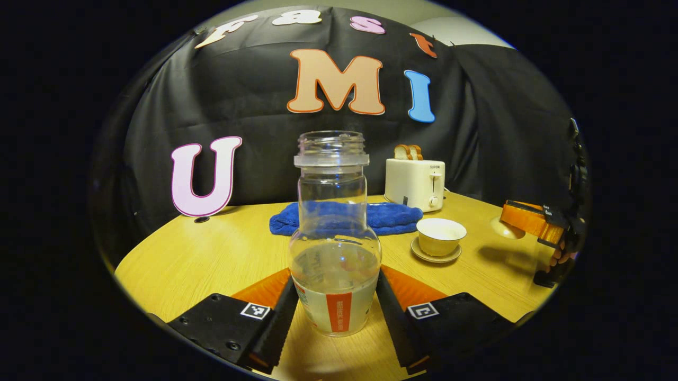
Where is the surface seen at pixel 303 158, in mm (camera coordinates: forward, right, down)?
(80, -17, -20)

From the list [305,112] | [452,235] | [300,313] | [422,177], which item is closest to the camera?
[300,313]

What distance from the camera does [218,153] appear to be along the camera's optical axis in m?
0.44

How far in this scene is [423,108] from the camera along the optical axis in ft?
1.86

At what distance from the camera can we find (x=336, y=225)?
86 mm

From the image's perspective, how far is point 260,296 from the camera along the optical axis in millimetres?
82

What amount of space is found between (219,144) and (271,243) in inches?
16.58

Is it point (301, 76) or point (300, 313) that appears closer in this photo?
point (300, 313)

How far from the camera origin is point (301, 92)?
0.45m

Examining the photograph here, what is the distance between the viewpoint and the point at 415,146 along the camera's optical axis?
46.5cm

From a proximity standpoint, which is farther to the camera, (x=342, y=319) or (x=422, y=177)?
(x=422, y=177)

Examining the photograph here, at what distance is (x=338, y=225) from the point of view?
3.40 inches

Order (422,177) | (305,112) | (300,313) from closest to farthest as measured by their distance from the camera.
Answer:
(300,313)
(422,177)
(305,112)

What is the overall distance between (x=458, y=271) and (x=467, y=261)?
38 millimetres

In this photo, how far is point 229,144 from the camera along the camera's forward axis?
0.45 meters

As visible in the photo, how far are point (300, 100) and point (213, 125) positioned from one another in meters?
0.32

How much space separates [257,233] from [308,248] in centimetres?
30.6

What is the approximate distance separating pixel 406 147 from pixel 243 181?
541mm

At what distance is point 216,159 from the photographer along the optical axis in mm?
437

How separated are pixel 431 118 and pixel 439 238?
631 millimetres

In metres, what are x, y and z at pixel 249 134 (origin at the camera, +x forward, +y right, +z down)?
(0.470, -0.292, -0.223)

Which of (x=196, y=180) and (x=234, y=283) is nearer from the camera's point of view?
(x=234, y=283)

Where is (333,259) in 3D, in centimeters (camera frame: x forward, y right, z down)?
(8.4, -0.3, 3.9)
